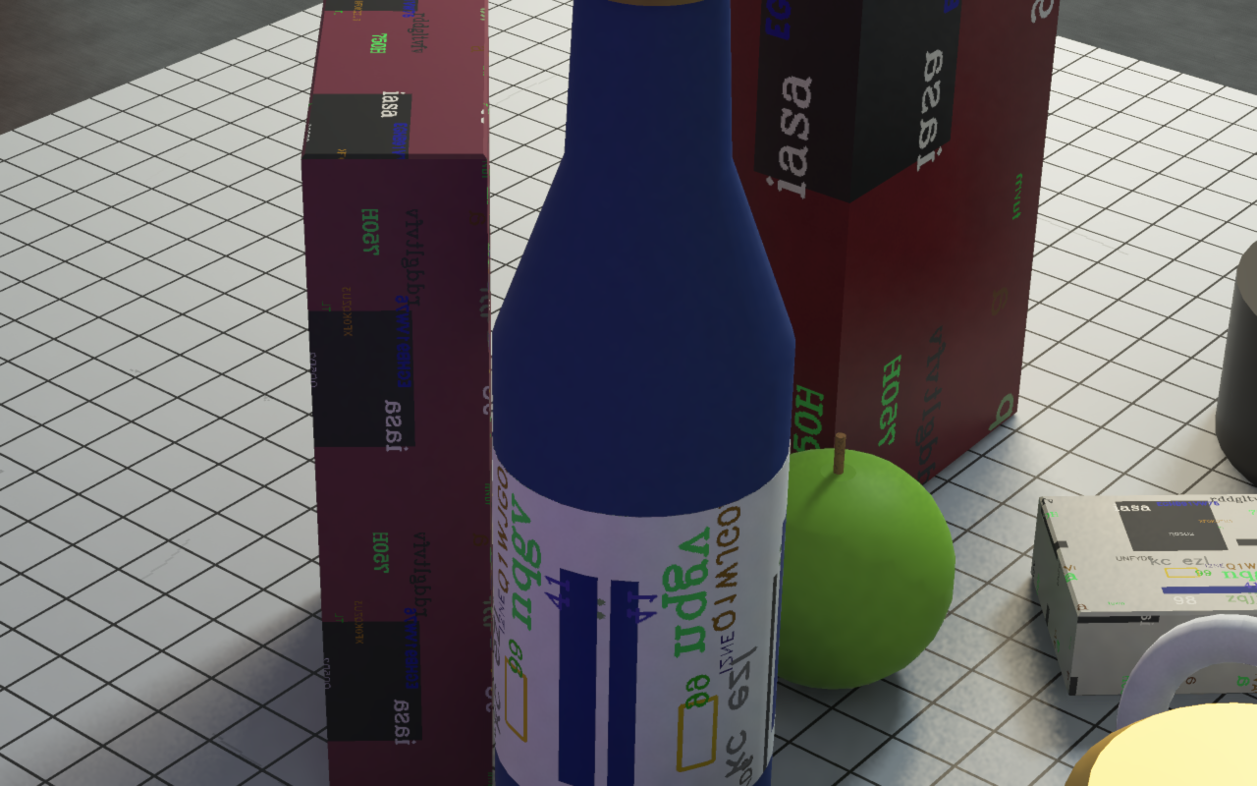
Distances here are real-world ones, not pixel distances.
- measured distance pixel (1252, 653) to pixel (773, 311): 12.3 centimeters.
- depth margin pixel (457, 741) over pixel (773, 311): 10.1 centimeters.
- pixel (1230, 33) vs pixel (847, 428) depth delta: 225.7 centimeters.
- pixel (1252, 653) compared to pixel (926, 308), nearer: Pixel (1252, 653).
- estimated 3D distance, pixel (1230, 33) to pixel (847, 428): 236.7 centimeters.
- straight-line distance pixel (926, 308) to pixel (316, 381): 20.2 centimeters.
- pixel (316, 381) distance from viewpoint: 58.5 centimeters.
